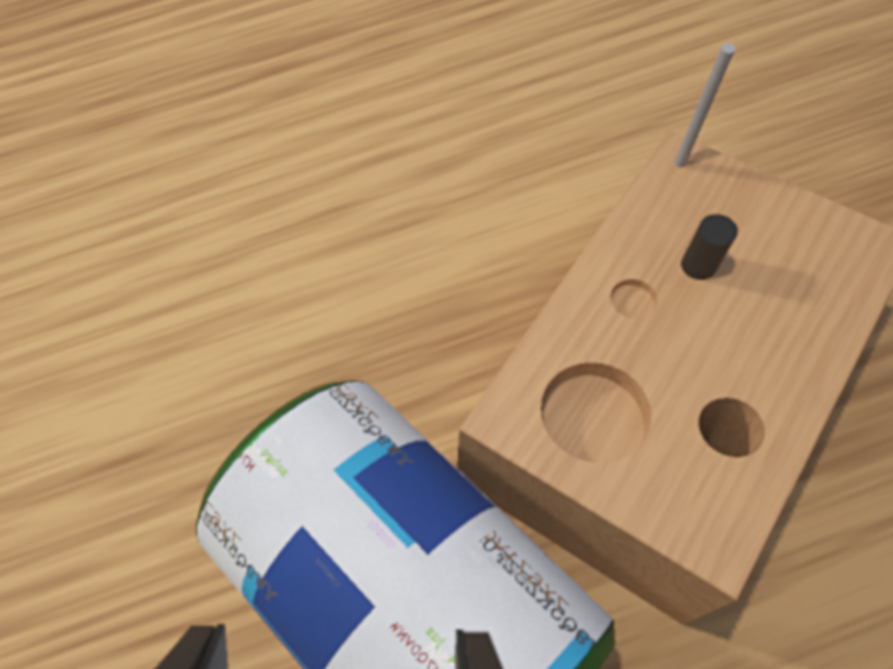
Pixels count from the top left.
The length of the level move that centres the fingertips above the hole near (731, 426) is 12.7 centimeters.
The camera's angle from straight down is 28°.
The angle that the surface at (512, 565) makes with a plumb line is 52°.
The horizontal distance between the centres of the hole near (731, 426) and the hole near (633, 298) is 5.1 centimeters.
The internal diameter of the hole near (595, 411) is 3.3 centimeters.
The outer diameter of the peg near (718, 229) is 1.2 centimeters.
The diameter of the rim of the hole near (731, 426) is 1.9 centimeters.
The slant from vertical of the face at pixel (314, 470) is 88°.
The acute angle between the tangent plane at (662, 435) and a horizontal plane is 0°.
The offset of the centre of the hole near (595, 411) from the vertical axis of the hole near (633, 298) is 4.3 centimeters.
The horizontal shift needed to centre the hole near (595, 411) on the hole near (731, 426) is 4.0 centimeters.
